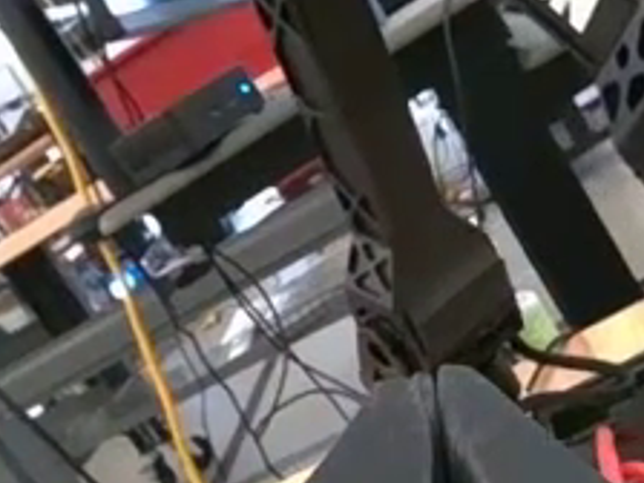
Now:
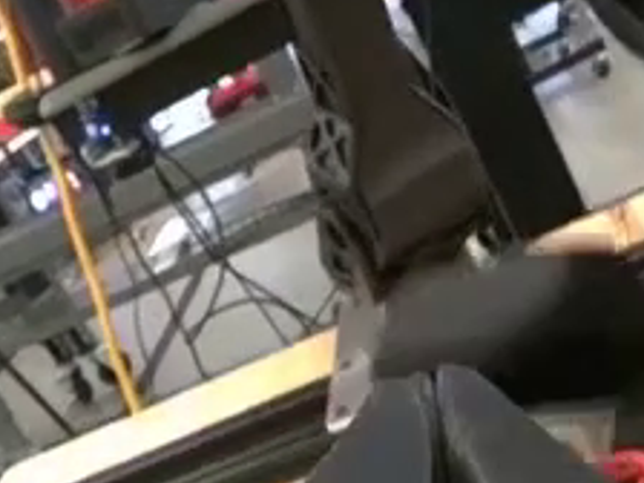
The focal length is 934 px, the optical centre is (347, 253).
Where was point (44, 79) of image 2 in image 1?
[103, 193]
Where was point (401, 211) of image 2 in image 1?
[443, 326]
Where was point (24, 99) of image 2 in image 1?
[86, 214]
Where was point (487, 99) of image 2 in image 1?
[528, 185]
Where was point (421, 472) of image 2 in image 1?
on the gripper
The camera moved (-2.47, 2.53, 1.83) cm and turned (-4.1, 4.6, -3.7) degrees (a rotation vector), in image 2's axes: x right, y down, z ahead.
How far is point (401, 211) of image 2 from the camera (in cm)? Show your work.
Same point in image 1: (443, 326)
Lens distortion: small
With the camera's turn undone = (443, 326) rotated by (4.1, -4.6, 3.7) degrees = (365, 262)
Parallax in y = 262 - 211 = 51 px
Pixels from centre = 262 - 253 = 9 px
Depth = (focal length × move down - pixels from centre × move ahead) / parallax = (934 × 2.53 - 9 × 1.83) / 51 = (2363.02 - 16.47) / 51 = 2346.55 / 51 = 46.0 cm
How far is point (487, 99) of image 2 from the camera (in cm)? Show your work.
Same point in image 1: (528, 185)
Lens distortion: small
With the camera's turn undone = (528, 185) rotated by (4.1, -4.6, 3.7) degrees = (458, 128)
Parallax in x = 458 - 487 = -29 px
Pixels from centre = 458 - 347 = 111 px
Depth = (focal length × move right - pixels from centre × move ahead) / parallax = (934 × (-2.47) - 111 × 1.83) / (-29) = (-2306.98 - 203.13) / (-29) = -2510.11 / (-29) = 86.6 cm
